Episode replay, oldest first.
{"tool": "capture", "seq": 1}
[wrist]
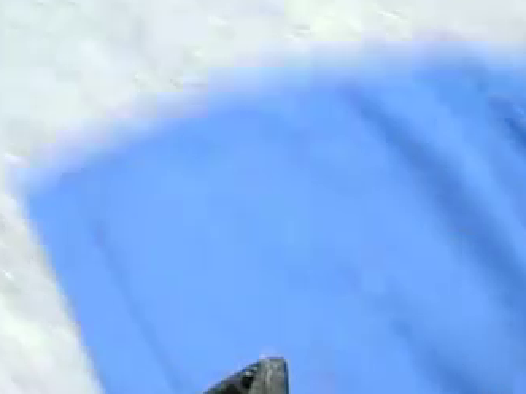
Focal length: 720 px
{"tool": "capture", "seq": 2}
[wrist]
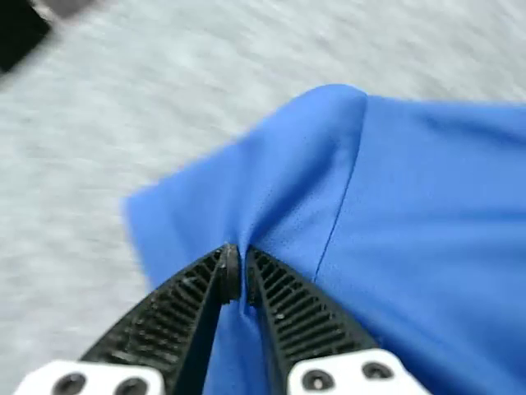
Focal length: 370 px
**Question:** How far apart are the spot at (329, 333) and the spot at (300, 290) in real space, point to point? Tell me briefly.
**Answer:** Close to 1.6 centimetres.

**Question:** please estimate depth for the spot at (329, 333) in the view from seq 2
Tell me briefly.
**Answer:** Maybe 8.8 centimetres.

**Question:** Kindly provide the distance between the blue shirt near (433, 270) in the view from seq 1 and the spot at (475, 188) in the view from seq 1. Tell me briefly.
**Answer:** Roughly 3.1 centimetres in a straight line.

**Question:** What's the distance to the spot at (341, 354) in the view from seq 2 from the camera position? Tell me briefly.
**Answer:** Maybe 8.1 centimetres.

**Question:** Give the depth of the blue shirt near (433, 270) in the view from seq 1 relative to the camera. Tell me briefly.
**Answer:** Roughly 23.3 centimetres from the viewpoint.

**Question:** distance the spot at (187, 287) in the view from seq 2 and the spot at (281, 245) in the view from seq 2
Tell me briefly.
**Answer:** Just about 5.9 centimetres.

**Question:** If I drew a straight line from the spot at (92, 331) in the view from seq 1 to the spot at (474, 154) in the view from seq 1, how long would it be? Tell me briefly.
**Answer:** Somewhere around 13.9 centimetres.

